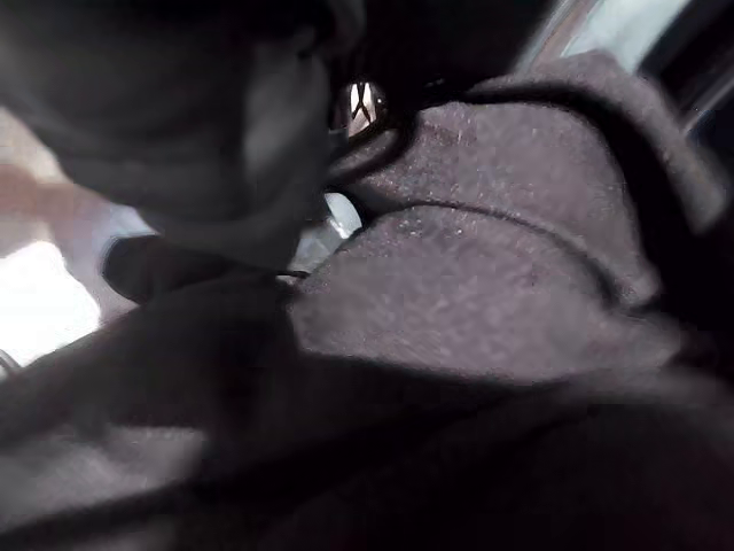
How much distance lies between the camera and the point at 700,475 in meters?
0.067

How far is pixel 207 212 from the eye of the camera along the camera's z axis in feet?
0.233

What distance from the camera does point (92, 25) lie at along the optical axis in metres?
0.059

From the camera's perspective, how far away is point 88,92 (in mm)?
64

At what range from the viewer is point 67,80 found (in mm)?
63

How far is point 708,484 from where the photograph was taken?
0.066 metres

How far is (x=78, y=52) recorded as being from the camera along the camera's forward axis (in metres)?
0.060

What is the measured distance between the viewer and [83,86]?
63 millimetres

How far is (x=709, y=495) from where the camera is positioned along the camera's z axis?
64mm
